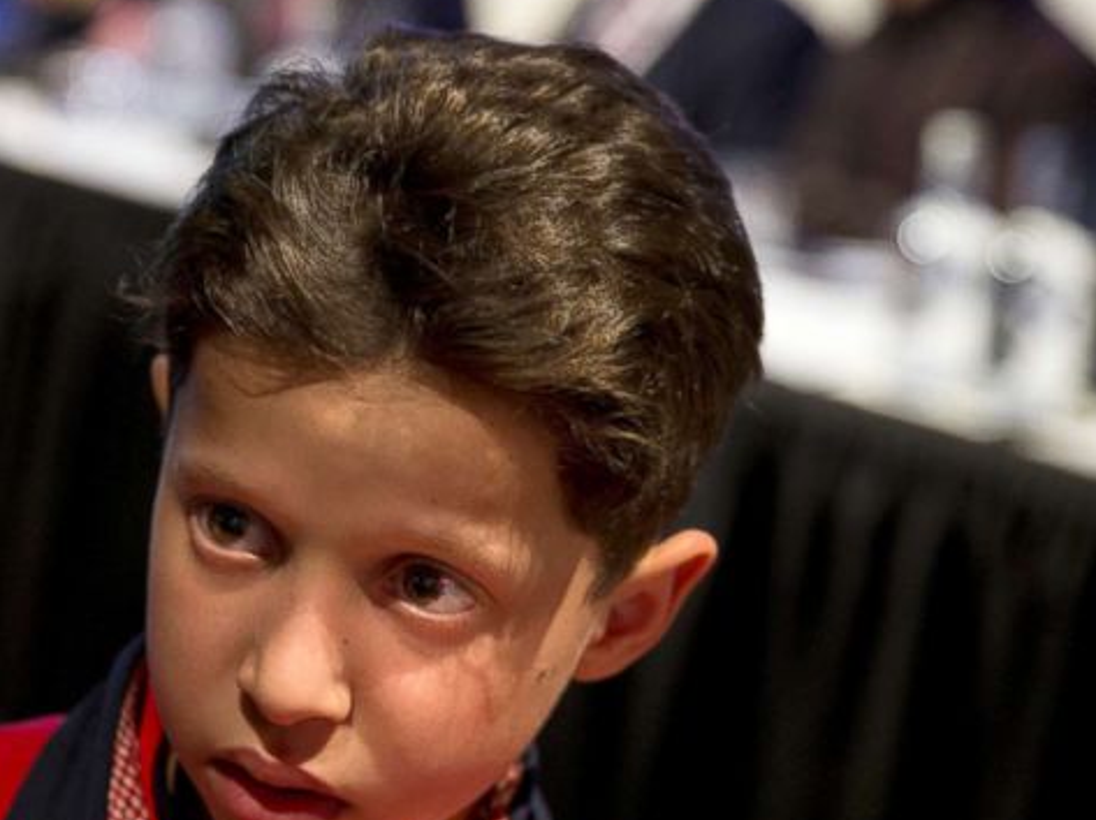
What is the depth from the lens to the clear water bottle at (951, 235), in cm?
352.5
